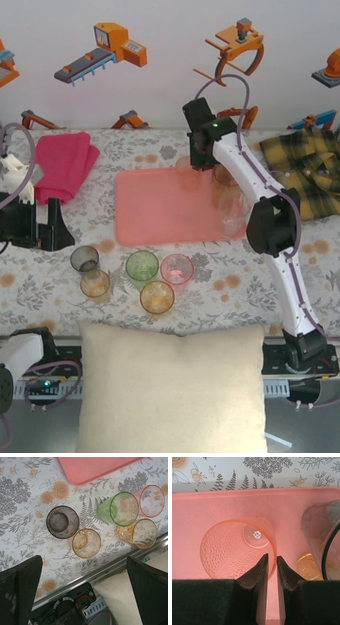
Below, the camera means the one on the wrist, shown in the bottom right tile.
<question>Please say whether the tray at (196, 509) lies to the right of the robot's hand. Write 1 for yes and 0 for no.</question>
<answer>0</answer>
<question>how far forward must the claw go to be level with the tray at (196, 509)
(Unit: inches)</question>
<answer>Estimated 3.7 in.</answer>
